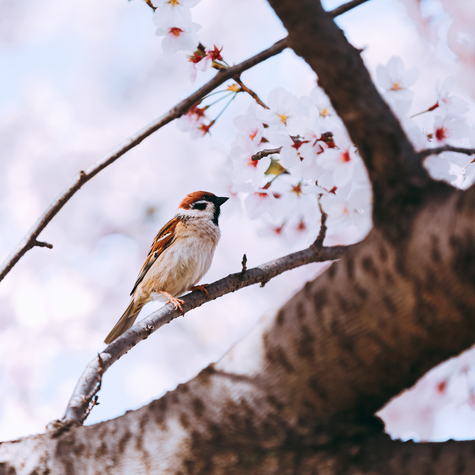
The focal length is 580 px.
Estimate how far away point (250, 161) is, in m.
0.511
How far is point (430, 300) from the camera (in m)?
0.310
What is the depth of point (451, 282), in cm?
30.6
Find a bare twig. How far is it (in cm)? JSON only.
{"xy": [51, 214], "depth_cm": 45.2}
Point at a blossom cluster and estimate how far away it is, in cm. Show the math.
Location: (300, 166)
Edge pixels: (251, 106), (359, 234)
Size in pixels = sqrt((359 - 251)^2 + (234 - 106)^2) = 167 px
Physical size: about 13.2 cm
Depth = focal length * physical size / size in pixels = 580 * 13.2 / 167 = 45.8 cm
